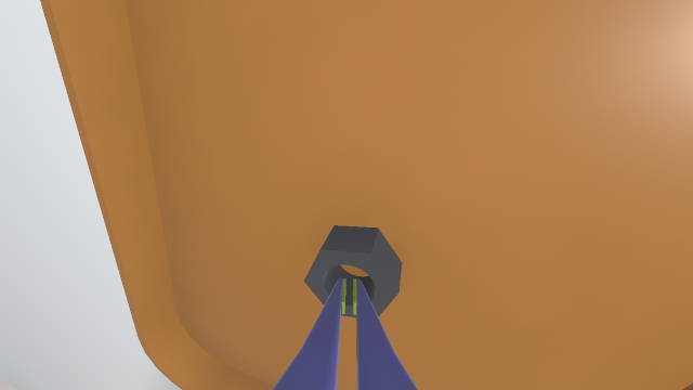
Does the extended centerline of the gripper come within 1 inch of the tray at (x=410, y=142)?
=> No
Relative to the hand, does the surface at (x=231, y=302) fall on the left or right? Use a full sentence.
=> From the hand's current position, the surface at (x=231, y=302) is to the left.
If I want the fingers aimed exactly at the nut at (x=362, y=255), how do I shift them without going forward (inches)? Use a full sentence.
=> The gripper is lined up with the nut at (x=362, y=255) once it moves 0.2 inches to the right and 0.5 inches up.
Where does the surface at (x=231, y=302) lie vertically with respect to the gripper's line of approach, according to the wrist camera (inches)? Use a full sentence.
=> The gripper's vertical error to the surface at (x=231, y=302), expressed in its own frame, is 2.2 inches down.
Report the distance the tray at (x=410, y=142) lies ahead of the fingertips along the gripper's heading. Measure in inches. Use a full sentence.
=> Counting only the direction the gripper points, the tray at (x=410, y=142) is ahead of the jaw tips by 0.5 inches.
Would you say the surface at (x=400, y=126) is less than 1 inch from the gripper's fingertips?
=> No
Along the approach axis only, how far from the fingertips to the surface at (x=231, y=302) (inches)? Use a full sentence.
=> Measured along the approach axis, the fingertips are short of the surface at (x=231, y=302) by 2.1 inches.
